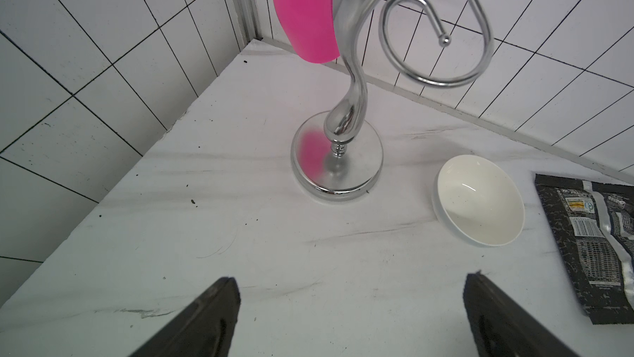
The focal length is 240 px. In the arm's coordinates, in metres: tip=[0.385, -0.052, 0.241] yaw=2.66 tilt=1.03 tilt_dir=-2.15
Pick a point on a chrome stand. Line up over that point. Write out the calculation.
Chrome stand: at (336, 161)
Going straight down, the gripper lands at: (315, 299)
Gap right in the picture ≈ 0.022 m
Gap up in the picture ≈ 0.172 m
Picture right, in the arm's axes = (cos(yaw), sin(yaw)) = (cos(2.66), sin(2.66)) = (-0.886, 0.463)
Picture up, in the arm's axes = (-sin(yaw), cos(yaw)) = (-0.463, -0.886)
Move = gap right · picture right + gap up · picture up = 0.022 · (-0.886, 0.463) + 0.172 · (-0.463, -0.886) = (-0.099, -0.142) m
New position = tip + move = (0.385, -0.052) + (-0.099, -0.142) = (0.286, -0.194) m
Distance to move = √((-0.099)² + (-0.142)²) = 0.173 m
Already lined up (within 0.02 m)? 0.173 ≥ 0.02, so no
